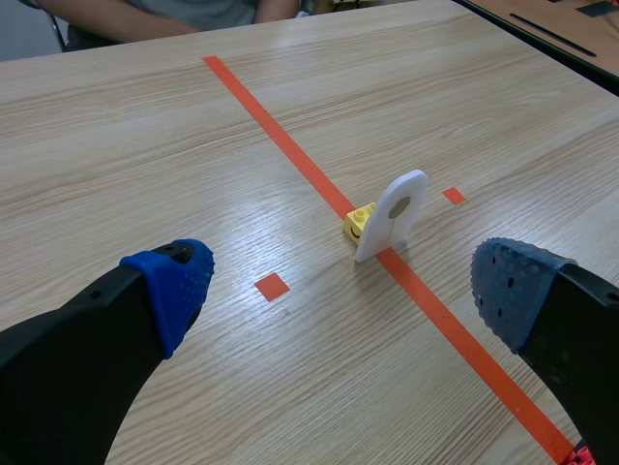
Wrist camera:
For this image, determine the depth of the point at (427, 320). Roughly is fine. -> It's 295 mm away.
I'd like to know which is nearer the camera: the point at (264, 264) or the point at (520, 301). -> The point at (520, 301) is closest.
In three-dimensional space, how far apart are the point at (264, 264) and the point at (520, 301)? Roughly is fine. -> Around 228 mm.
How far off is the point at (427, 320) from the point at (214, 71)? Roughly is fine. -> Best guess: 377 mm.
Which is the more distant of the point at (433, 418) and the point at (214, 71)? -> The point at (214, 71) is the farther one.
